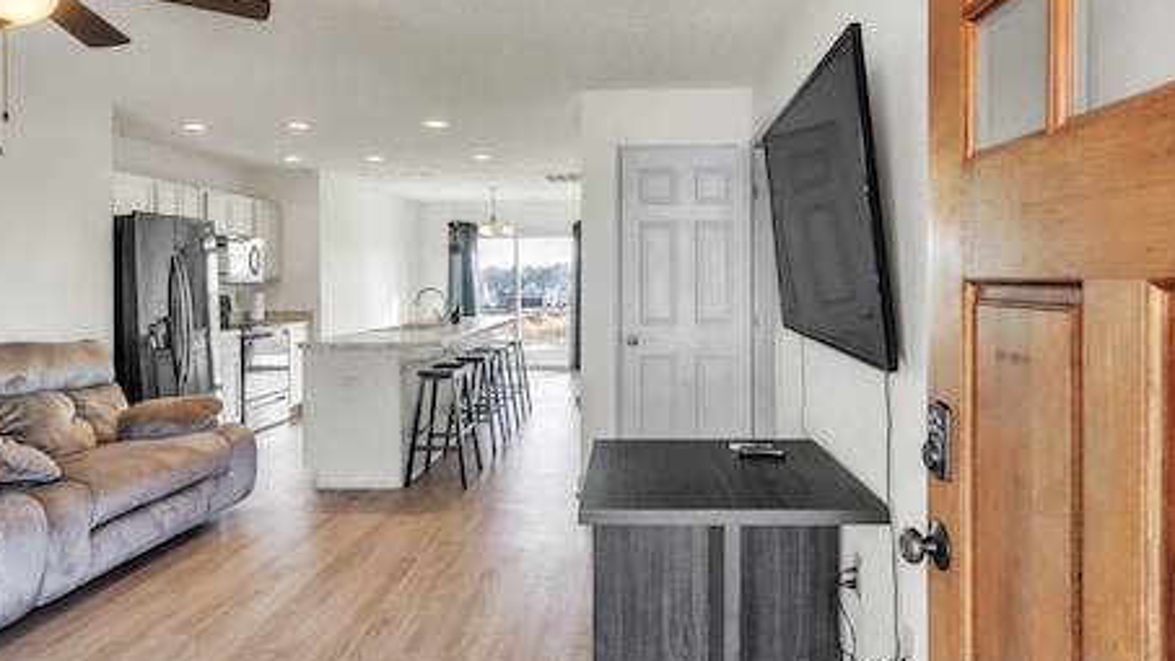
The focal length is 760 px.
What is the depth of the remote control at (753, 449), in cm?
260.5
